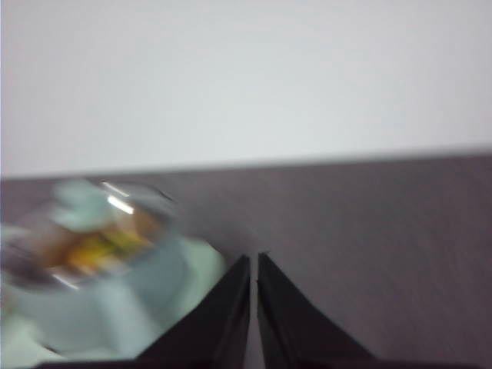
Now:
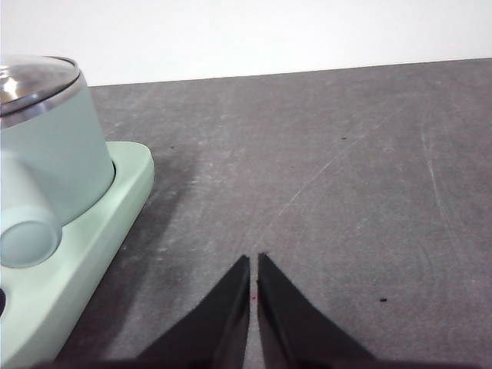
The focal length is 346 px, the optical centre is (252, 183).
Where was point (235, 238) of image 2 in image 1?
hidden
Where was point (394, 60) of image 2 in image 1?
[433, 148]
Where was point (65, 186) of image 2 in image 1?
[163, 304]
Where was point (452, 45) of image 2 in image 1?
[489, 136]
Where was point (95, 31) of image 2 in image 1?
[165, 124]
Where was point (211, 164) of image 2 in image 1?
hidden
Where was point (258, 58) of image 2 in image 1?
[304, 146]
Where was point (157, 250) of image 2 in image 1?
hidden
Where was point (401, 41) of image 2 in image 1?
[439, 133]
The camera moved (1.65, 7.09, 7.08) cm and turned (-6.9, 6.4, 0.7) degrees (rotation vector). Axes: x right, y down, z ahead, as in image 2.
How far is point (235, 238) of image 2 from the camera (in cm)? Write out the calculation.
In image 1: hidden, so can't triangulate
Depth by eye ≈ 30.7 cm
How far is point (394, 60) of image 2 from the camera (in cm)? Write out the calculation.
In image 1: (433, 148)
Lens distortion: small
Corrected for the turn = (433, 148) rotated by (6.9, -6.4, -0.7) degrees = (389, 106)
Shift in y = 106 − 60 = 46 px
Pixels from centre = 106 − 183 = -77 px
Depth = (focal length × move down − pixels from centre × move ahead) ÷ shift = (346 × 7.09 − (-77) × 7.08) ÷ 46 = (2453.14 − (-545.16)) ÷ 46 = 2998.3 ÷ 46 = 65.2 cm
